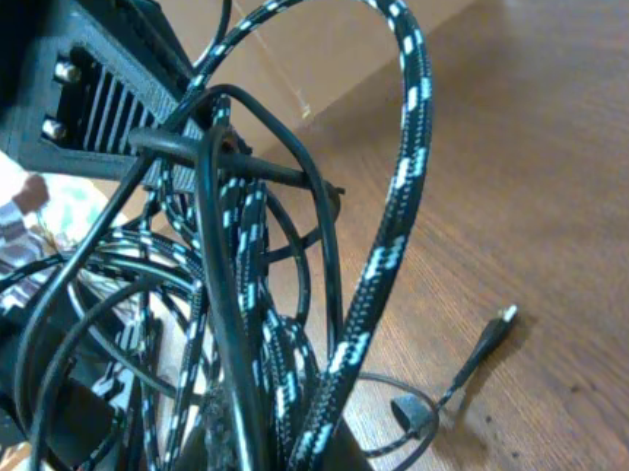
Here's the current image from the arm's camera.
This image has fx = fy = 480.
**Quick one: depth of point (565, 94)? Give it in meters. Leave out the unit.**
0.431

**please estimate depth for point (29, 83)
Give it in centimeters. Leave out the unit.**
15.3

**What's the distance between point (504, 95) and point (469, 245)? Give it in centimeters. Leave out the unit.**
21.1

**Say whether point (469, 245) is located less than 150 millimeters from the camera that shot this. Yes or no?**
no

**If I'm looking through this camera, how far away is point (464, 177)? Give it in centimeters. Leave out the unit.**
42.8

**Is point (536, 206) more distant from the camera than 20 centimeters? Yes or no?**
yes

